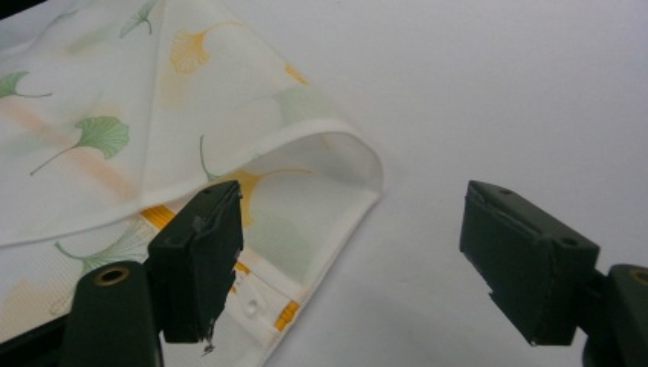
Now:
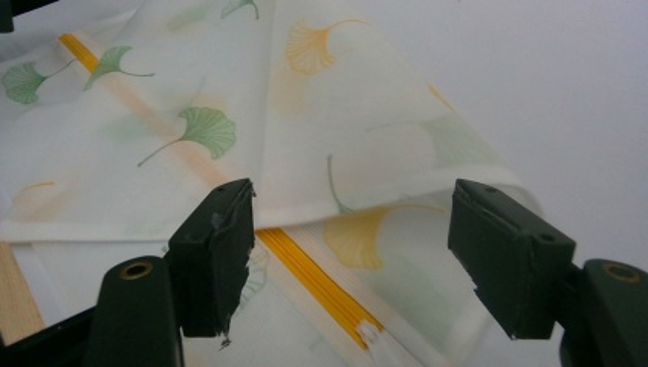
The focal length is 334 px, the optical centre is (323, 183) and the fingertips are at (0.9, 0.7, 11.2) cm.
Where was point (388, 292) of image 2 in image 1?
[257, 243]
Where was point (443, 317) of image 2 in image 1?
[304, 255]
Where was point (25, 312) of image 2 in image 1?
out of view
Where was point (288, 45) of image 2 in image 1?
[172, 51]
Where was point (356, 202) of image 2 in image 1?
[221, 169]
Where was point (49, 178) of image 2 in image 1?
out of view
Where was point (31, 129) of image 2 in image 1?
out of view
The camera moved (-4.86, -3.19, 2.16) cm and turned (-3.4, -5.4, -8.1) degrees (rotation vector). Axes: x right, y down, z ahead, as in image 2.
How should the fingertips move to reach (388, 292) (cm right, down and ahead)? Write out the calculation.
In image 1: (257, 243)
Lens distortion: small
Without the rotation = (257, 243) rotated by (3.4, 5.4, 8.1) degrees = (283, 215)
Shift in x = 283 - 388 = -105 px
Pixels from centre = 283 - 323 = -40 px
Depth = (focal length * move right - pixels from centre * move ahead) / shift = (334 * (-4.86) - (-40) * 2.16) / (-105) = (-1623.24 - (-86.4)) / (-105) = -1536.84 / (-105) = 14.6 cm
Right of the camera = (x - centre x) * depth / focal length = (388 - 323) * 14.6 / 334 = 2.8 cm
Down from the camera = (y - centre y) * depth / focal length = (292 - 183) * 14.6 / 334 = 4.8 cm
Offset = (right, down, depth) - fingertips = (2.8, 4.8, 14.6) - (0.9, 0.7, 11.2) = (1.9, 4.1, 3.4) cm
If I closed now, would that point be between the fingertips? no
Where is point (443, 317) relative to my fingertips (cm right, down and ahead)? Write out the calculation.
In image 1: (304, 255)
Lens distortion: small
Without the rotation = (304, 255) rotated by (3.4, 5.4, 8.1) degrees = (327, 233)
Shift in x = 327 - 443 = -116 px
Pixels from centre = 327 - 323 = 4 px
Depth = (focal length * move right - pixels from centre * move ahead) / shift = (334 * (-4.86) - 4 * 2.16) / (-116) = (-1623.24 - 8.64) / (-116) = -1631.88 / (-116) = 14.1 cm
Right of the camera = (x - centre x) * depth / focal length = (443 - 323) * 14.1 / 334 = 5.1 cm
Down from the camera = (y - centre y) * depth / focal length = (317 - 183) * 14.1 / 334 = 5.7 cm
Offset = (right, down, depth) - fingertips = (5.1, 5.7, 14.1) - (0.9, 0.7, 11.2) = (4.2, 5.0, 2.9) cm
If I closed now, would that point be between the fingertips? no
